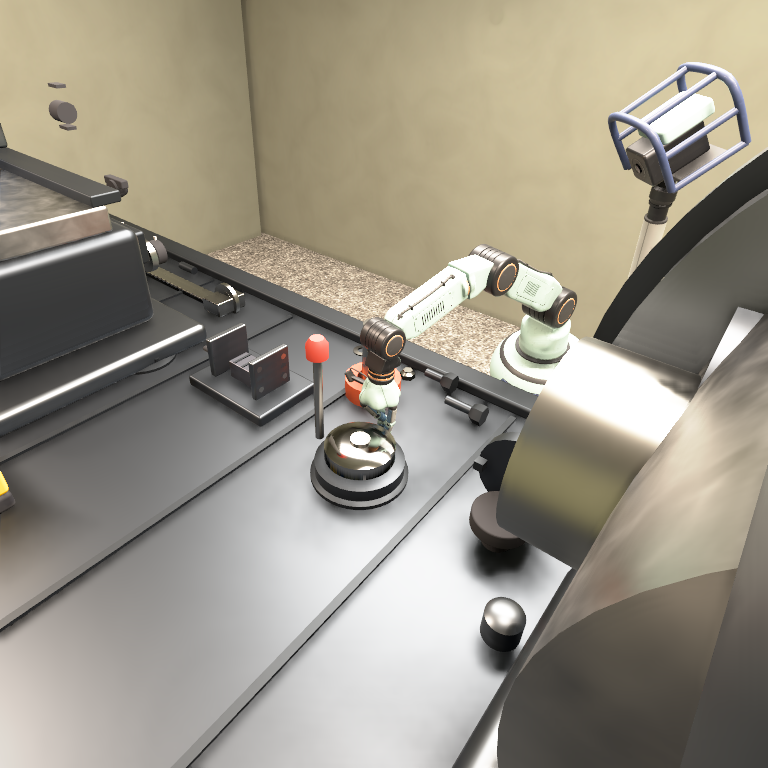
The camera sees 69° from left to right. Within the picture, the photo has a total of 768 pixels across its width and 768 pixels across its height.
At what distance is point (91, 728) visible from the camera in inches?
31.71

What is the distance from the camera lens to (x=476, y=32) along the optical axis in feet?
9.59

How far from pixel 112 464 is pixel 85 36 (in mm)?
2974

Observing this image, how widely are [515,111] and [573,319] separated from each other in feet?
3.94

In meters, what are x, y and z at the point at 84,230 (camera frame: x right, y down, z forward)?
(-0.750, -0.384, 1.392)

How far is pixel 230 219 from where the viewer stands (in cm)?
433.2

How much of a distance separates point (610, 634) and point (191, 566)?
900 millimetres

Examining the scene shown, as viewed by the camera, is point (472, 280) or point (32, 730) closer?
point (32, 730)

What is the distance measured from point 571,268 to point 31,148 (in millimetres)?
3087

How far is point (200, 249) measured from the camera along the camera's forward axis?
13.837 feet

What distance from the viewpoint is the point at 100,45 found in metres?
3.15

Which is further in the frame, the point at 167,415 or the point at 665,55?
the point at 665,55

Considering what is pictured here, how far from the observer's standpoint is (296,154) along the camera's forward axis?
13.367ft

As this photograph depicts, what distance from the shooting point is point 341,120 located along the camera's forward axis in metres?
3.70

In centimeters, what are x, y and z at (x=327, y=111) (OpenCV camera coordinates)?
(-38.0, -183.0, 373.4)

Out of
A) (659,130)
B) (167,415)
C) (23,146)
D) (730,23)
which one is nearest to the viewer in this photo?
(659,130)

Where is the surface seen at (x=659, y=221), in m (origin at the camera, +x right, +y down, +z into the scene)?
(0.656, -0.387, 1.324)

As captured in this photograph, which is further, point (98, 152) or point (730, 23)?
point (98, 152)

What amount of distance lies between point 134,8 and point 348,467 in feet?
11.20

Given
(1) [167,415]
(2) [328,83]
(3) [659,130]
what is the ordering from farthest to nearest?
(2) [328,83] → (1) [167,415] → (3) [659,130]

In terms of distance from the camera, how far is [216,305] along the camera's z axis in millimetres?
1756

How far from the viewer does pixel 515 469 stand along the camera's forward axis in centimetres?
54.3

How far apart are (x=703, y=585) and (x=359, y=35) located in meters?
3.80
